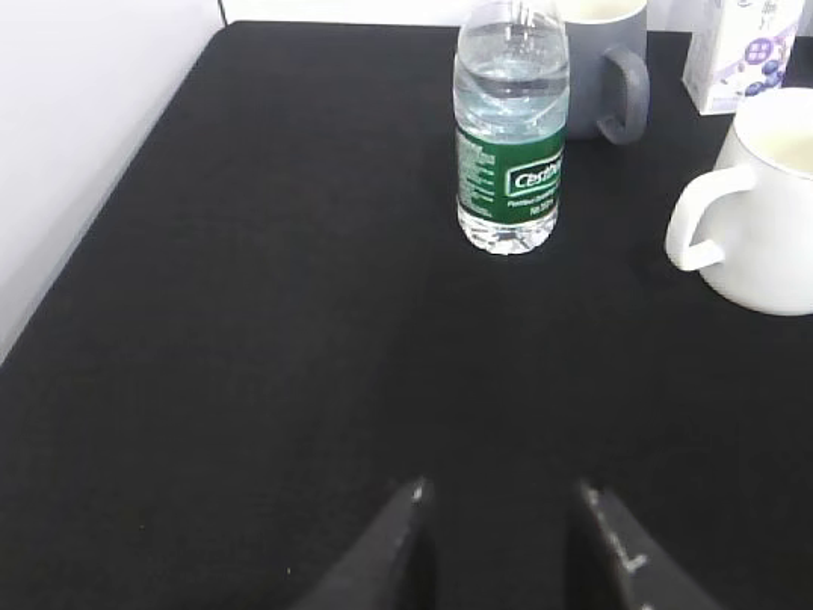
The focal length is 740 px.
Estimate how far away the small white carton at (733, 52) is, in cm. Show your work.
True span: about 6.6 cm
Opposite edges: (691, 42), (786, 66)
Span in the image = sqrt((786 - 691)^2 + (66 - 42)^2) = 98 px
Distance from the camera = focal length * true span / span in the image = 740 * 6.6 / 98 = 49.8 cm
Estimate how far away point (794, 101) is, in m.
0.39
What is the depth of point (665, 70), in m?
0.57
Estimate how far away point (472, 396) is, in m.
0.35
